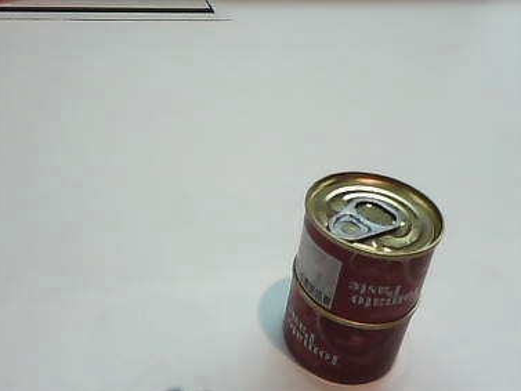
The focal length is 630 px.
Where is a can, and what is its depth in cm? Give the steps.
Pixel: (371, 228)
Endpoints: (355, 321), (380, 175)
Size in the image = sqrt((380 - 355)**2 + (321 - 175)**2) = 148 px
Actual size ~ 6.2 cm
Distance = focal length * actual size / size in the image = 630 * 6.2 / 148 = 26.4 cm
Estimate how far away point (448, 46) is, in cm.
59.9
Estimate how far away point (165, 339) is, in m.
0.275
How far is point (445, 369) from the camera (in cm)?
27.8
